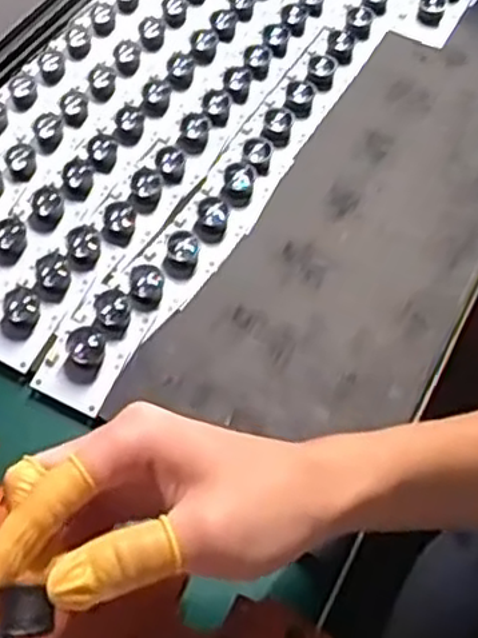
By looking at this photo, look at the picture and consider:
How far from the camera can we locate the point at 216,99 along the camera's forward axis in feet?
1.827

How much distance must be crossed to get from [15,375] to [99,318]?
0.195 feet

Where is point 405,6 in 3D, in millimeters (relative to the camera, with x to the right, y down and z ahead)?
(134, -250, 625)

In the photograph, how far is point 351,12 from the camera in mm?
604

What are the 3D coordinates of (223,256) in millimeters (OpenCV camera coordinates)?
(-10, -40, 516)

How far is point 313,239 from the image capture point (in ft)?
1.722

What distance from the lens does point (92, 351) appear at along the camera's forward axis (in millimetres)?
471

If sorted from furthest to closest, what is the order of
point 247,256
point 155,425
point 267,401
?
point 247,256, point 267,401, point 155,425

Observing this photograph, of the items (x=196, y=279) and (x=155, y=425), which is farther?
(x=196, y=279)

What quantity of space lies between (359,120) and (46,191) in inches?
8.98

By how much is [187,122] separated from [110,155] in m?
0.060

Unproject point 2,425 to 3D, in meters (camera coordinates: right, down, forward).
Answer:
(-0.137, 0.060, 0.466)

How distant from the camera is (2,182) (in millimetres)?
528

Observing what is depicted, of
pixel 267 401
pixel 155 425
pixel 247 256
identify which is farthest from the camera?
pixel 247 256

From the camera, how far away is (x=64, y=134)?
0.554 m

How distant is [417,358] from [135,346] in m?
0.163

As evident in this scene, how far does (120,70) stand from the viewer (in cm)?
58.3

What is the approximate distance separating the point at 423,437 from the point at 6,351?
0.237 metres

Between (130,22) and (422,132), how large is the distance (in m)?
0.249

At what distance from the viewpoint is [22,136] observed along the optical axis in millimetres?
549

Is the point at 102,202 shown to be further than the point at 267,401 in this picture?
Yes

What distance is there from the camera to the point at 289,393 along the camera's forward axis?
0.473m

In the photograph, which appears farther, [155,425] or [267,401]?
[267,401]
